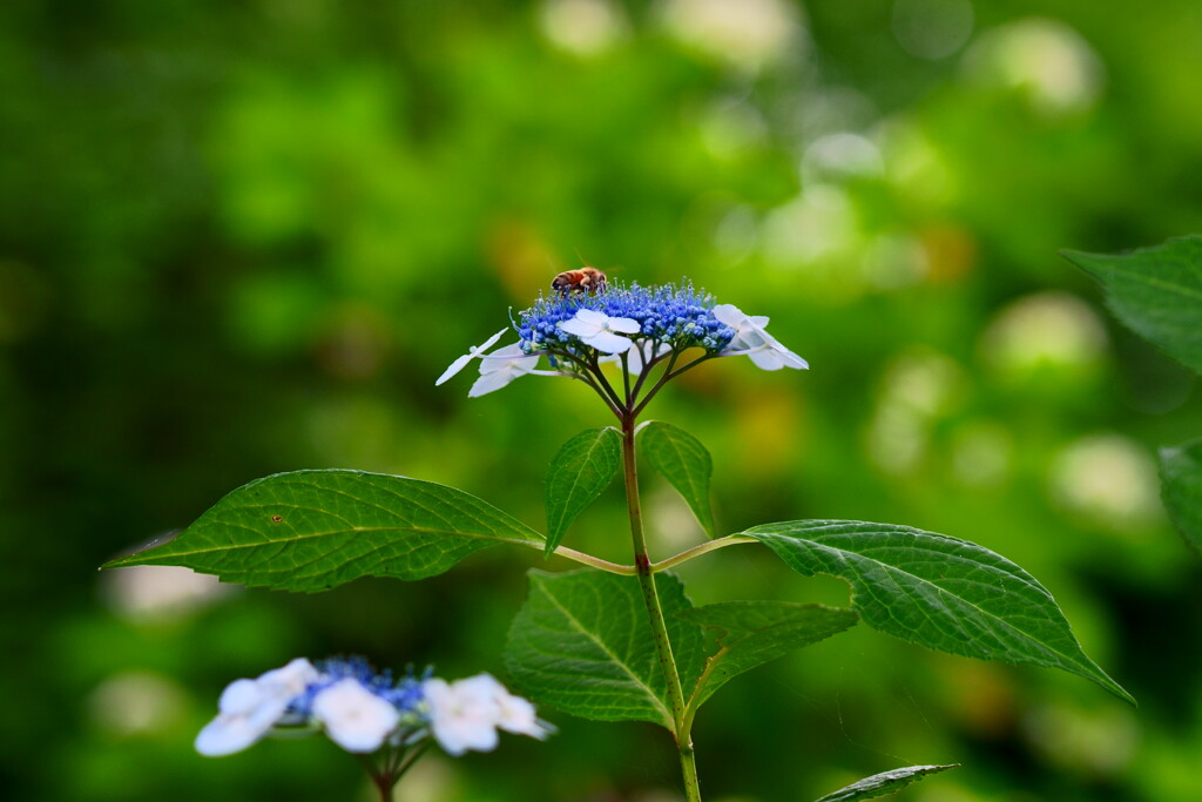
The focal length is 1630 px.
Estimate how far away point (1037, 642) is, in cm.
31.6
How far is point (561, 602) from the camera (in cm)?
40.3
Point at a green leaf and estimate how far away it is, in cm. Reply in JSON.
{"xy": [336, 532], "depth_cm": 35.5}
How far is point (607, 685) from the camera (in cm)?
37.8
